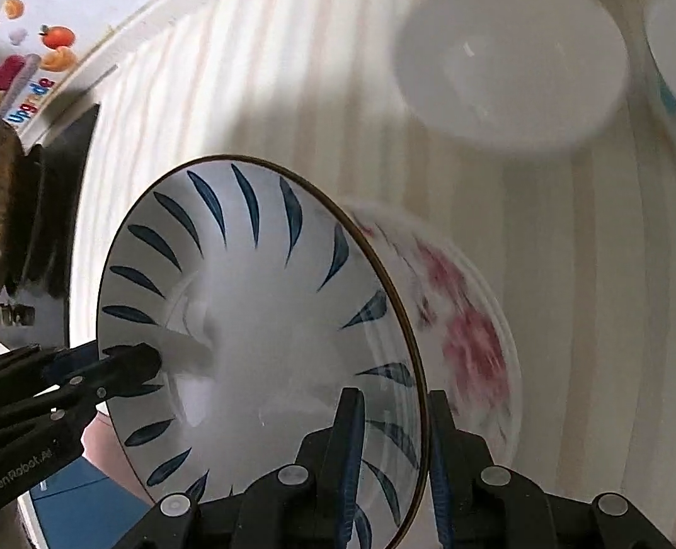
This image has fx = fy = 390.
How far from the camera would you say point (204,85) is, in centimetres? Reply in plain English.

Measured from the camera, point (204,85) is 32.0cm away.

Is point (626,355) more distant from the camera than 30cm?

no

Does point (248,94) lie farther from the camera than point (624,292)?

yes

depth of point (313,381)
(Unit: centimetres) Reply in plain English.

Point (313,381) has a depth from the camera of 15.1cm.

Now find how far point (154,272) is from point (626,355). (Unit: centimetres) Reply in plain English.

In the real scene, point (626,355) and point (154,272) are separated by 24.1cm, point to point.

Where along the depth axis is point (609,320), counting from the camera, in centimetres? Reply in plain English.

Point (609,320) appears at a camera distance of 16.1cm.

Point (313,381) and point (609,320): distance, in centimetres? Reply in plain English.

The direct distance between point (313,381) and point (609,320) works out to 14.8cm.

